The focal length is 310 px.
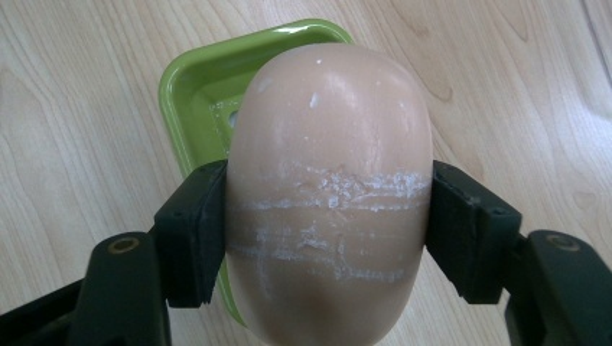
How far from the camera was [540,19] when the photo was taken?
19.7 cm

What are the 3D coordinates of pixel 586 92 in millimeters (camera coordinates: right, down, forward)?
(178, -50, 197)

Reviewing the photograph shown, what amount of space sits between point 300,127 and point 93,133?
0.458ft

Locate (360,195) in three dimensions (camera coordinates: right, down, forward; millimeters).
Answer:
(13, 6, 78)

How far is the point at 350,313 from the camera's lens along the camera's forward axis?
0.266ft

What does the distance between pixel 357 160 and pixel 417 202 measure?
2.1cm

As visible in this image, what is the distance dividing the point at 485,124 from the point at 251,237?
16.8cm

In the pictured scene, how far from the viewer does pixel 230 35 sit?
174 millimetres

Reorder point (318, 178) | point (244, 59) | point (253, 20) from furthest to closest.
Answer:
point (253, 20) > point (244, 59) > point (318, 178)

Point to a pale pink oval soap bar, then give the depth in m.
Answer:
(328, 179), 0.077 m

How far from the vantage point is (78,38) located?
16.6 cm

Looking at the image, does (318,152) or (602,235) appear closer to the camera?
(318,152)

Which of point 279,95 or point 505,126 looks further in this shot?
point 505,126

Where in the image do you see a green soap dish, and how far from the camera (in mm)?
(195,80), 148 mm

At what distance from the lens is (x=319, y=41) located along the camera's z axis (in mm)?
152

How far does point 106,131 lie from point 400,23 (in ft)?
0.58

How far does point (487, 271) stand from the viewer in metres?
0.07

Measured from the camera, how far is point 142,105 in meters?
0.17

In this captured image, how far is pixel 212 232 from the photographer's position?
78mm
